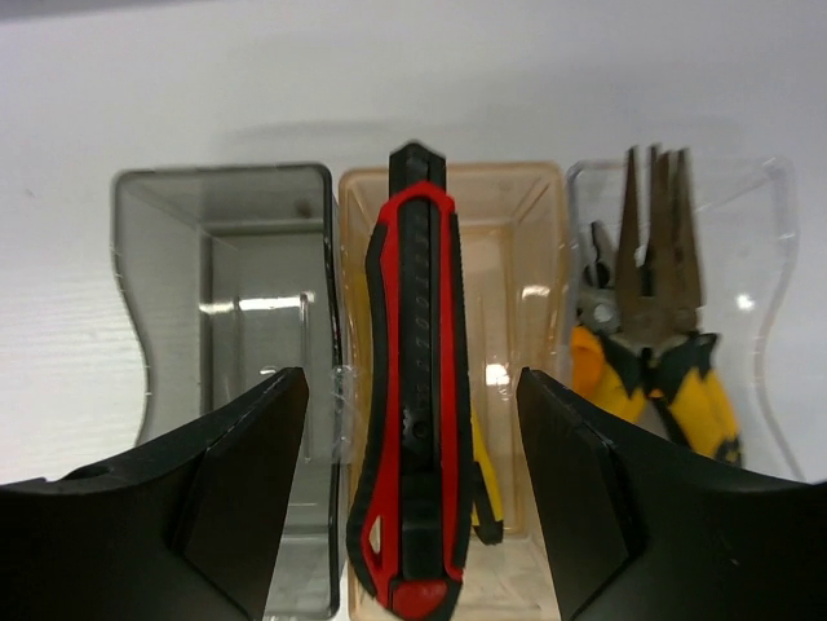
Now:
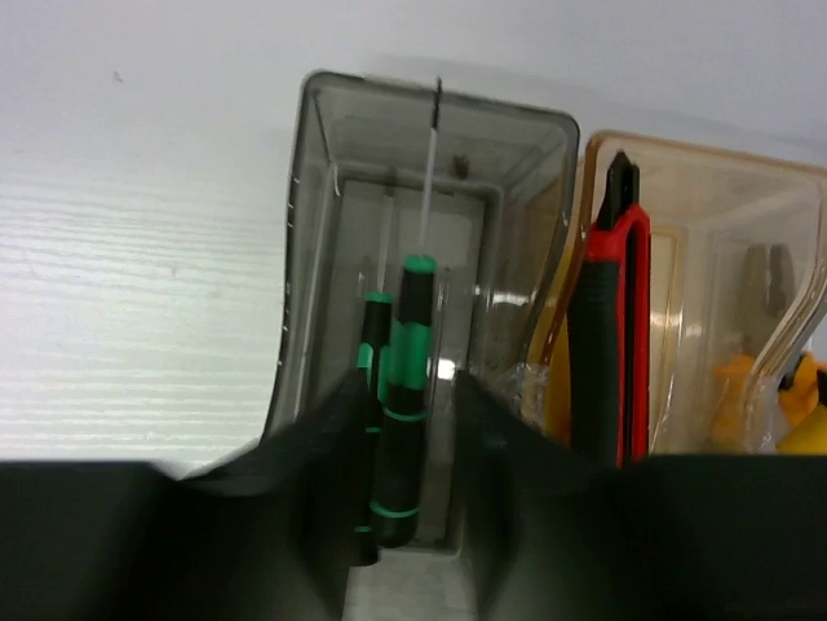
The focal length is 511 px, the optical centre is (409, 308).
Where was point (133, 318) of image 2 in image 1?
[66, 377]
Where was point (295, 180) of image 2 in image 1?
[118, 254]
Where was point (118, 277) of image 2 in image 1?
[51, 347]
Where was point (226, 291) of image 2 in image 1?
[133, 344]
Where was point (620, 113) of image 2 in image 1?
[438, 133]
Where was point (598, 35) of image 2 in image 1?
[408, 72]
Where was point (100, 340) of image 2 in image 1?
[44, 399]
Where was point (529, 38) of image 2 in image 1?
[348, 89]
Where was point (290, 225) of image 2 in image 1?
[123, 290]
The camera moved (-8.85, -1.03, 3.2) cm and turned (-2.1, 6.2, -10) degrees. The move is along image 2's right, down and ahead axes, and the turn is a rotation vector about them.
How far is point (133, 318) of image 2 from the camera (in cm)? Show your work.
Same point in image 1: (66, 377)
Lens distortion: small
Corrected for the turn = (66, 377) rotated by (2.1, -6.2, 10) degrees = (-26, 293)
Disparity in x = -26 - 133 = -159 px
Pixels from centre = -26 - 409 = -435 px
Depth = (focal length * move right - pixels from centre * move ahead) / disparity = (511 * (-8.85) - (-435) * 3.2) / (-159) = (-4522.35 - (-1392)) / (-159) = -3130.35 / (-159) = 19.7 cm
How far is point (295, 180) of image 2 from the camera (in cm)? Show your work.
Same point in image 1: (118, 254)
Lens distortion: small
Corrected for the turn = (118, 254) rotated by (2.1, -6.2, 10) degrees = (55, 172)
Disparity in x = 55 - 295 = -240 px
Pixels from centre = 55 - 409 = -354 px
Depth = (focal length * move right - pixels from centre * move ahead) / disparity = (511 * (-8.85) - (-354) * 3.2) / (-240) = (-4522.35 - (-1132.8)) / (-240) = -3389.55 / (-240) = 14.1 cm
